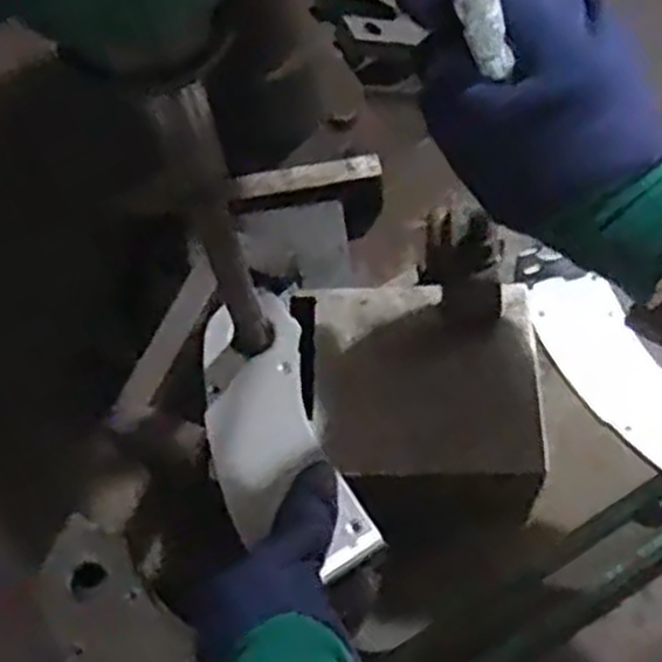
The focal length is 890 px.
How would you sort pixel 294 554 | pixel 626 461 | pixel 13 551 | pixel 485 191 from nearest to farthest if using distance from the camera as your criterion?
pixel 485 191 → pixel 294 554 → pixel 626 461 → pixel 13 551

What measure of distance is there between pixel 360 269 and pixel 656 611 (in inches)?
11.84

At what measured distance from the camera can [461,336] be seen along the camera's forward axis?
1.694 ft

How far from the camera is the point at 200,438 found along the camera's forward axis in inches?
19.34

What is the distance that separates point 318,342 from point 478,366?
9.3cm

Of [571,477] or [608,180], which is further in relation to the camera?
[571,477]

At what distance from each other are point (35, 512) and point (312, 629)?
0.303 metres

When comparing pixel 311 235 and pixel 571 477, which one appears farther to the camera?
pixel 311 235

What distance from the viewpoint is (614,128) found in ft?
1.163

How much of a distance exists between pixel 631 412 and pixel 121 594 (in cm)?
33.3

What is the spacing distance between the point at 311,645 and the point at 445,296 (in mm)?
217

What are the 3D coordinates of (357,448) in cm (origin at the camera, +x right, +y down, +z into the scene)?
(1.4, 6.4, 48.9)

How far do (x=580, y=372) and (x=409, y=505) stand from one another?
5.73 inches

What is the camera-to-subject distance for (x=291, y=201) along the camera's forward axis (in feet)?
2.008

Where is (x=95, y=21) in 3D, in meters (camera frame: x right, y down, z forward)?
(-0.073, -0.097, 0.277)

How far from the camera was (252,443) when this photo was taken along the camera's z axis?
490 mm

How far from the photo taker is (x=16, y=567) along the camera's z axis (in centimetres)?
61.1

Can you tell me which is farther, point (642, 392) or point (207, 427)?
point (642, 392)

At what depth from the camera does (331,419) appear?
49.5 centimetres

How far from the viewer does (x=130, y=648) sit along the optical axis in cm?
53.1

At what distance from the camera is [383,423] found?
1.629 feet

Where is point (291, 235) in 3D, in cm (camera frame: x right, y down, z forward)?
(-2.7, -6.6, 61.8)

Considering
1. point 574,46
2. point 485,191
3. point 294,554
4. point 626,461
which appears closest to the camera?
point 574,46
